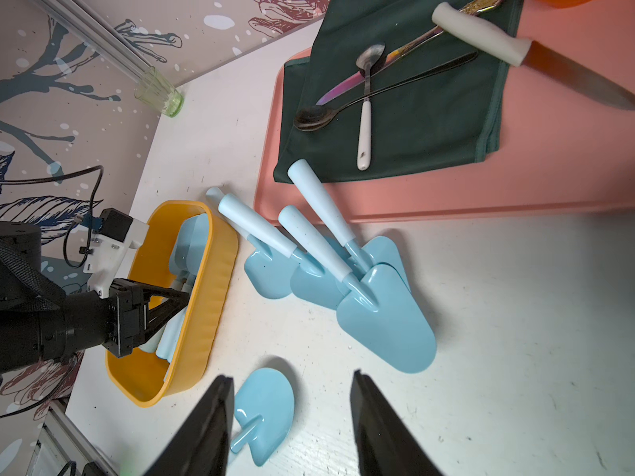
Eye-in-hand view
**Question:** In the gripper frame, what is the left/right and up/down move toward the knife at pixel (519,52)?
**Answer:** right by 8.2 inches, then up by 4.7 inches

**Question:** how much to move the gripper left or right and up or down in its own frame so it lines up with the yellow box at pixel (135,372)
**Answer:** left by 8.6 inches, then down by 9.5 inches

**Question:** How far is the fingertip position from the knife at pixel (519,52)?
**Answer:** 13.0 inches

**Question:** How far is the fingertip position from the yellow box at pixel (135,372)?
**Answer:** 14.8 inches

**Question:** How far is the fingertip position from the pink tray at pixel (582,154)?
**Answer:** 11.2 inches

